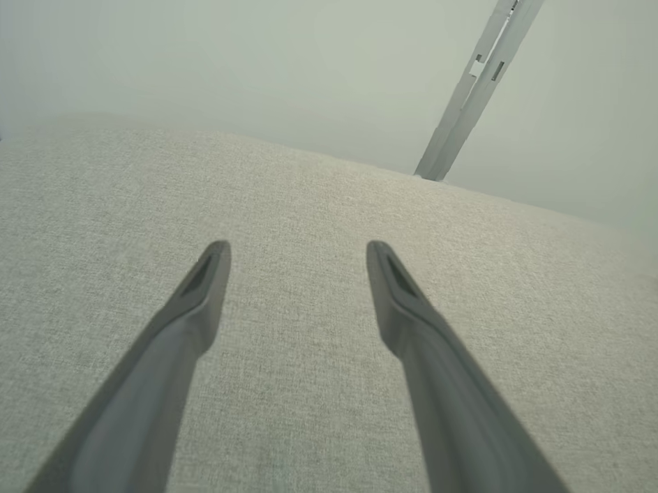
Tell me how much more distant the point at (653,417) is than the point at (153,270). Give it in centimeters. Round it.
I'd say 4 centimeters.
Tell me how much more distant the point at (485,141) is than the point at (285,296). Give it in centimeters. Round it.
I'd say 52 centimeters.
Tell me how much more distant the point at (401,79) is than the point at (414,263). Give it in centimeters. Round it.
I'd say 36 centimeters.
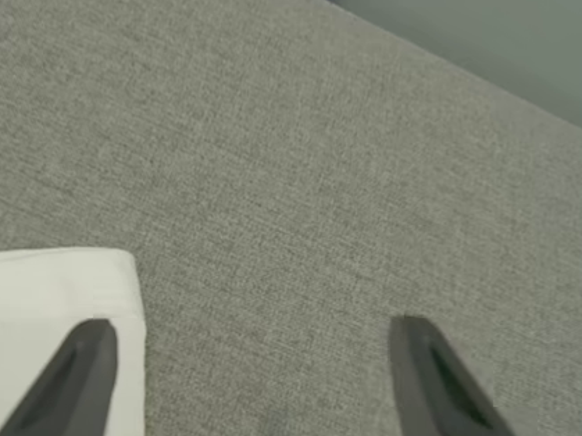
Tell me how much more distant the point at (188,149) is than the point at (27,222). Give it in centimeters. Round it.
I'd say 3 centimeters.
Tell me how much more distant the point at (178,77) is than the point at (63,164). Give it in centimeters. Round it.
I'd say 3 centimeters.
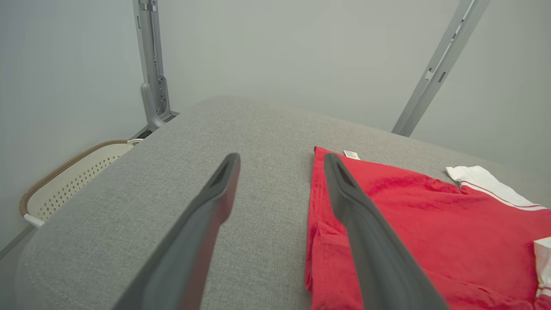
Tell me how much more distant the point at (389,70) is than the shirt at (421,224). Give it in centimeters. Round it.
I'd say 43 centimeters.
Tell me how much more distant the point at (219,57) is than the point at (108,257). Give it in centimeters. Round it.
I'd say 60 centimeters.
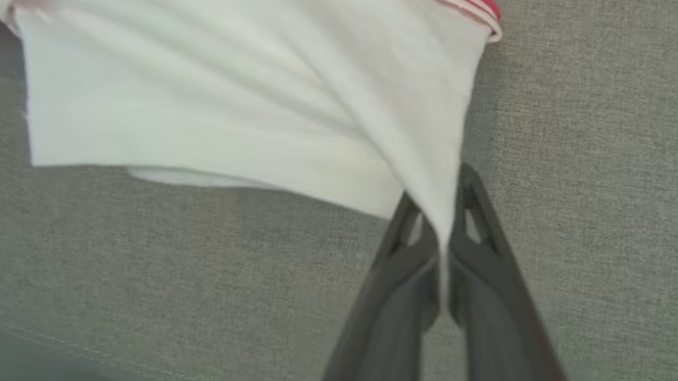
Tell me how much more distant the point at (574,132) is than the point at (192,30). Give it in centimeters. Round it.
I'd say 5 centimeters.
